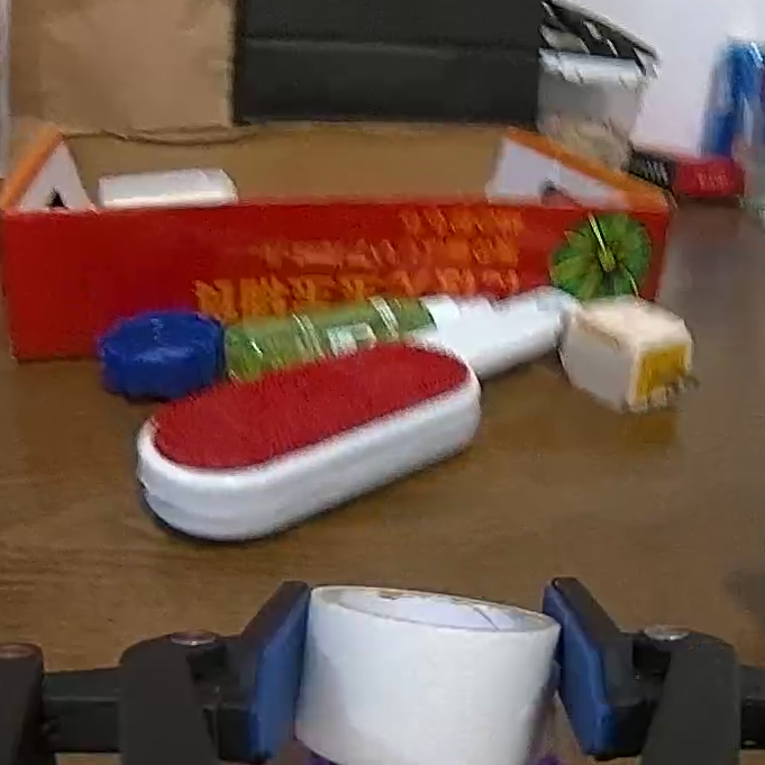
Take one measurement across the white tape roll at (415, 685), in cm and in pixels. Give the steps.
Real span: about 3.8 cm
Edges: (303, 674), (549, 703)
Apparent span = sqrt((549 - 303)^2 + (703 - 674)^2) = 248 px
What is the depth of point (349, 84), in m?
0.667
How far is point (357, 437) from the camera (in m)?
0.269
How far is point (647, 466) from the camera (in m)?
0.316
